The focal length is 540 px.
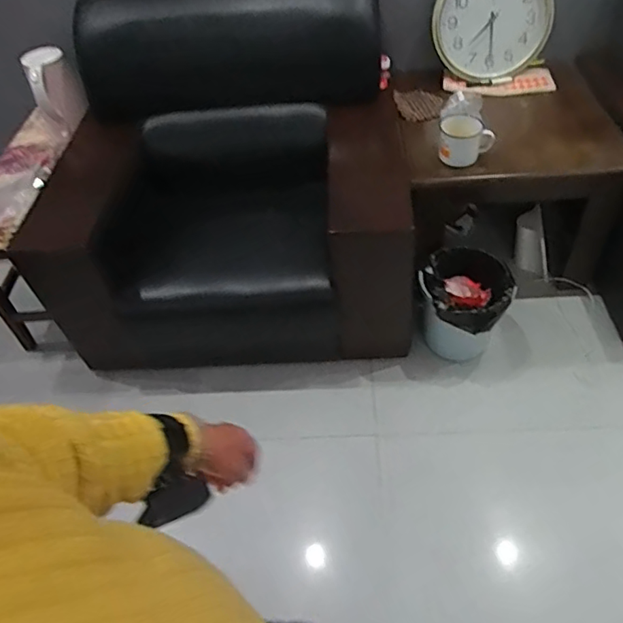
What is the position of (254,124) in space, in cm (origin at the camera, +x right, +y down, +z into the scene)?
(-16.7, -55.0, 152.8)

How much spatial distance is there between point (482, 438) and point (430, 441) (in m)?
0.13

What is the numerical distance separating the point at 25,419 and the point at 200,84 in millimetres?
1493

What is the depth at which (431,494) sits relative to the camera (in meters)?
1.38

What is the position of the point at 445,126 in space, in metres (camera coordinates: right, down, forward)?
(0.333, -0.461, 1.283)

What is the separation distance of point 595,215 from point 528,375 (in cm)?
48.3

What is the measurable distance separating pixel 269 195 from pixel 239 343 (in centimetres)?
48.3

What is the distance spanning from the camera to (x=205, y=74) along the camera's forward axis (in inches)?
63.08

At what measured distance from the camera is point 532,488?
1.33 m

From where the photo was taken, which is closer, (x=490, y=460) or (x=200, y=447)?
(x=200, y=447)

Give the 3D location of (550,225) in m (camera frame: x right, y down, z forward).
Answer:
(0.703, -0.255, 1.535)

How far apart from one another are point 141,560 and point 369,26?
1.61m

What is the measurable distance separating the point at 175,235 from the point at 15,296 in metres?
0.47

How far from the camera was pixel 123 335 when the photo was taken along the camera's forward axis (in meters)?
1.48

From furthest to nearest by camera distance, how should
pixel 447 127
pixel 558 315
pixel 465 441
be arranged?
pixel 558 315
pixel 465 441
pixel 447 127

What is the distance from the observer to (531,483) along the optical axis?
4.371ft

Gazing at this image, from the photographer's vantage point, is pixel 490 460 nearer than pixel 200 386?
Yes

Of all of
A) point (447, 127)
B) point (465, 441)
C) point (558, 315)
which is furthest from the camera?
point (558, 315)

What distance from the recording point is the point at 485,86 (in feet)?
5.17

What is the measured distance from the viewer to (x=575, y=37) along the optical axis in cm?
150.4

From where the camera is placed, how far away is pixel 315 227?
5.768ft

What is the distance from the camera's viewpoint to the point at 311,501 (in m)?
1.41
